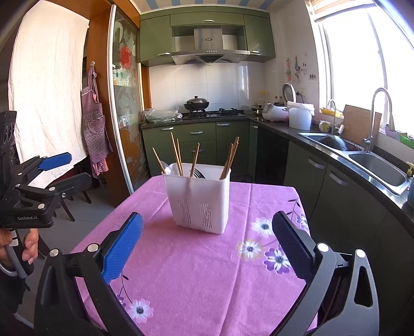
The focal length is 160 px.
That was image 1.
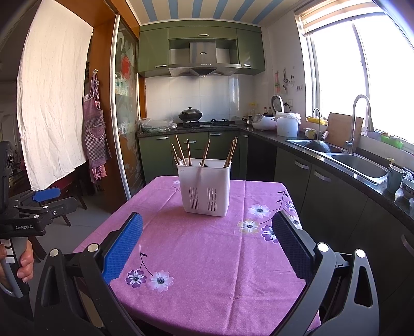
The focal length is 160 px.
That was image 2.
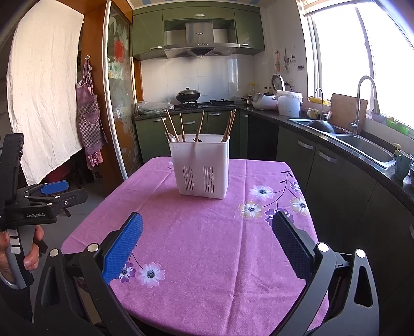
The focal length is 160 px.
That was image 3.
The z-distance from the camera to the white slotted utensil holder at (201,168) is 38.4 cm.
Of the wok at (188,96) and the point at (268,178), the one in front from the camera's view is the point at (268,178).
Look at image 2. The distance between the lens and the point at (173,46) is 178.2 cm.
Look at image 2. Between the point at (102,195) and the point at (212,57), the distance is 251.7 cm.
